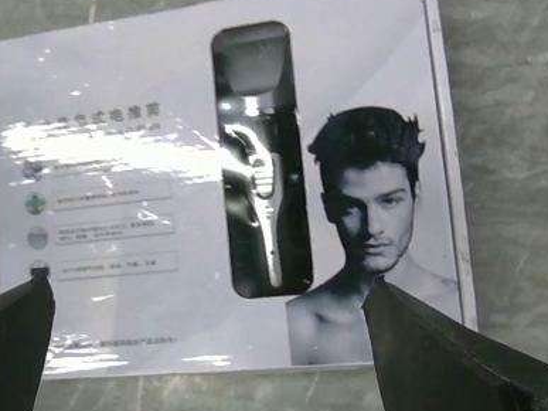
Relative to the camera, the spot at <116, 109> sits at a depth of 0.32 m.
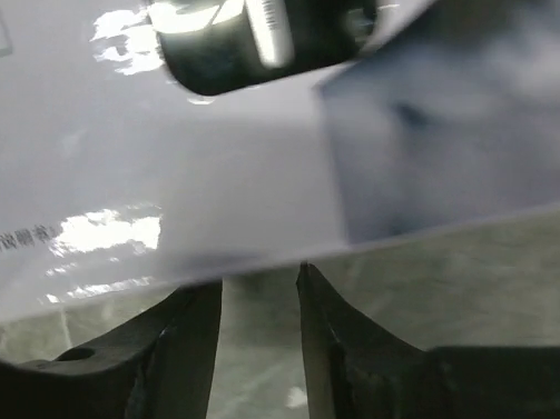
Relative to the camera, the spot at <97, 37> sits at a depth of 0.09 m.
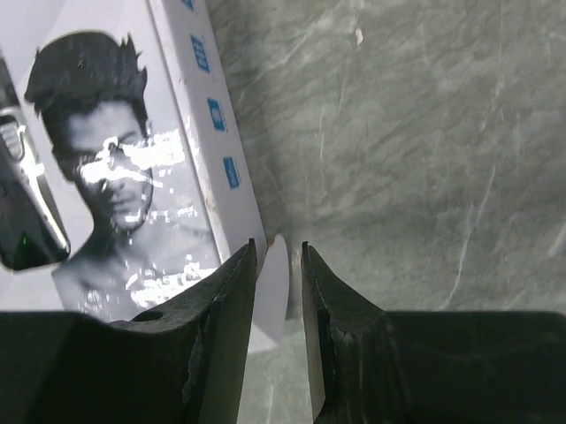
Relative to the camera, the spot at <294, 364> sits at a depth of 0.23 m.
